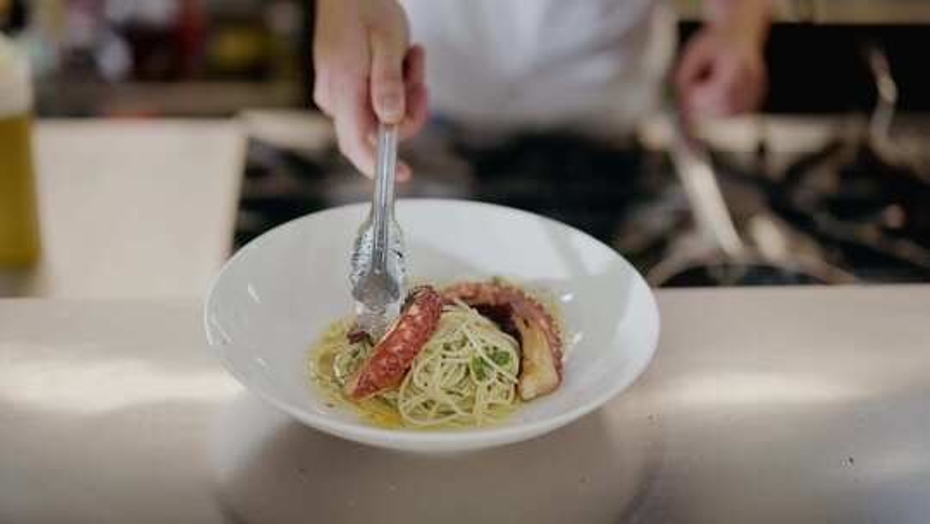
Q1. How long is the white bowl at x=436, y=249 in reality?
[A] 626 mm [B] 287 mm [C] 424 mm
A1. B

Q2. Quick check: width of the metal tongs at x=379, y=247?
[A] 30 mm [B] 18 mm
A2. A

Q3. Work out how far the metal tongs at x=379, y=247 is from the camera's viewpoint.
[A] 1104 mm [B] 572 mm [C] 2131 mm
A3. A

Q4. The grilled octopus tentacle at x=524, y=326 and the metal tongs at x=379, y=247: distance?
[A] 104 mm [B] 169 mm
A4. A

Q5. What's the range from the camera to the grilled octopus tentacle at x=524, y=326?
[A] 641 mm [B] 1089 mm [C] 378 mm [D] 222 mm
A5. B

